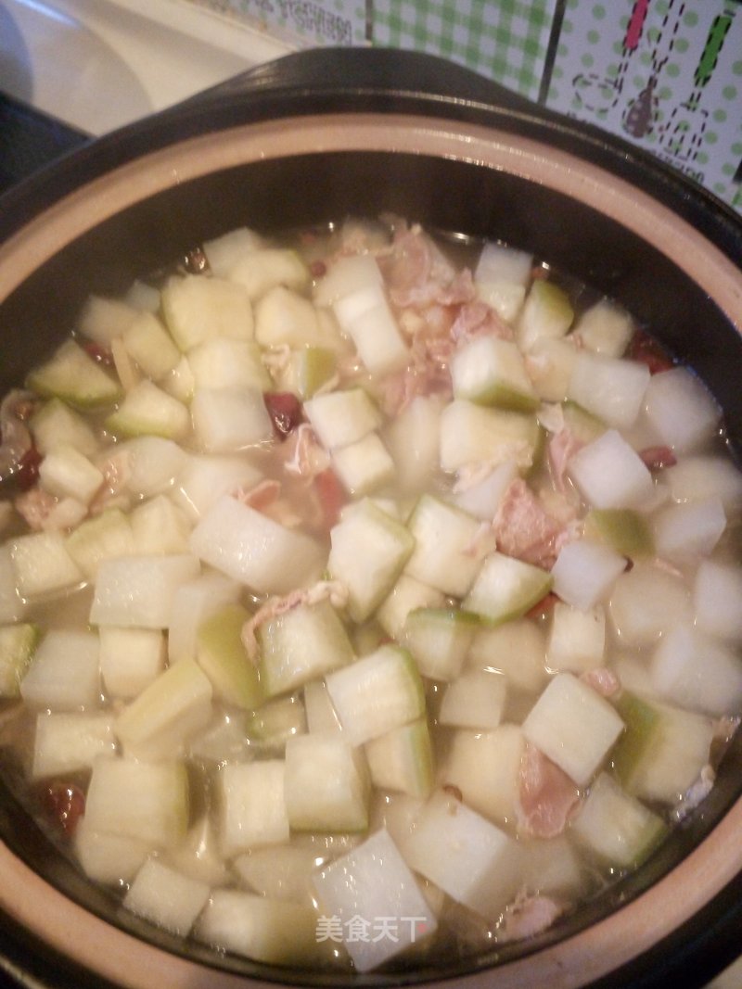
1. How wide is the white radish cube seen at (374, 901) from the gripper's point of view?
My estimate is 25 mm.
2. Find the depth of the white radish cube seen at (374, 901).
Looks like 327 mm.
